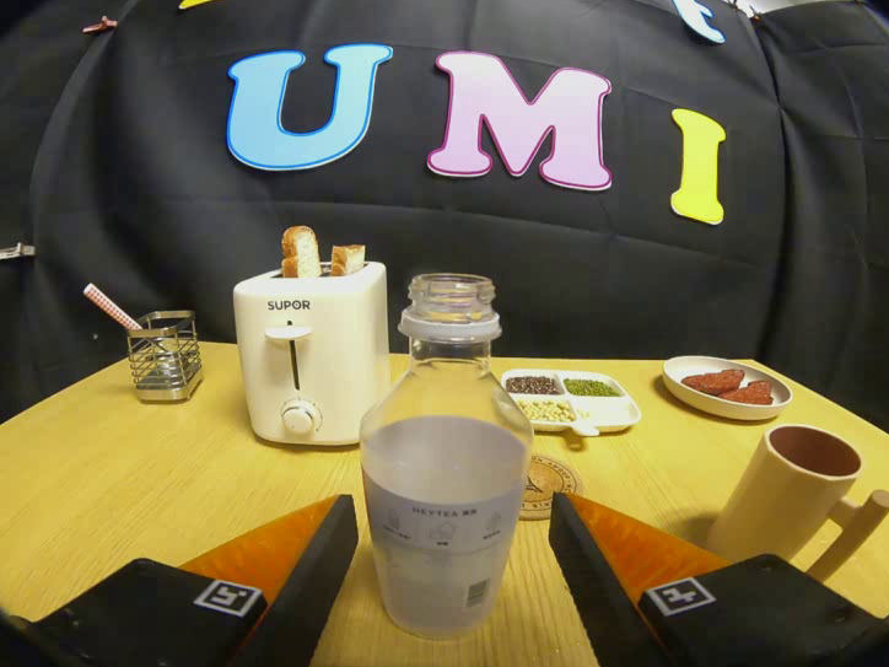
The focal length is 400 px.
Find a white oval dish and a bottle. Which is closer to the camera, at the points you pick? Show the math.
White oval dish: at (726, 386), depth ≈ 48.2 cm
Bottle: at (445, 457), depth ≈ 11.2 cm
Depths: 11.2 < 48.2
Closer to the camera: bottle
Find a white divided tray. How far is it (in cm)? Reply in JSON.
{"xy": [572, 398], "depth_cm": 44.2}
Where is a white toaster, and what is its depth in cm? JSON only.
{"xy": [312, 353], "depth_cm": 29.5}
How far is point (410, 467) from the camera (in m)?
0.112
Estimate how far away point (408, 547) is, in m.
0.119
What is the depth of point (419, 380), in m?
0.122
